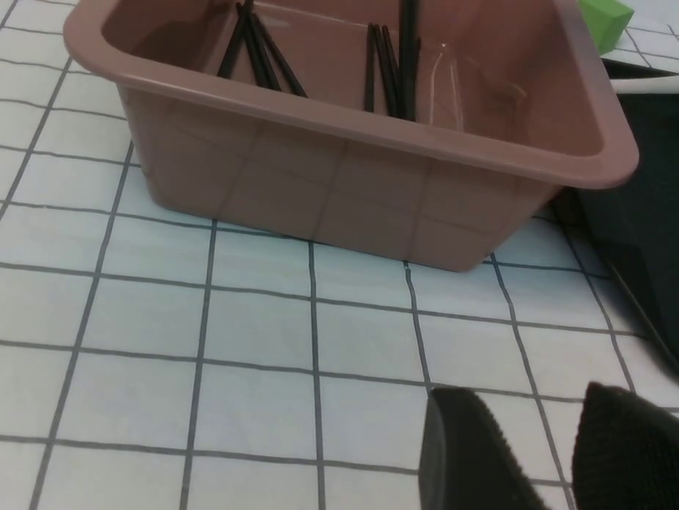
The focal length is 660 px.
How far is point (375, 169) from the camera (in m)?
0.285
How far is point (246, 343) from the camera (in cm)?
29.3
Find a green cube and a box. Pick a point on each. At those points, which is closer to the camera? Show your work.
Green cube: pixel (606, 23), depth: about 51.7 cm
Box: pixel (358, 191), depth: about 30.2 cm
Depths: 30.2 < 51.7
Answer: box
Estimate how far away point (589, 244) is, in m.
0.387
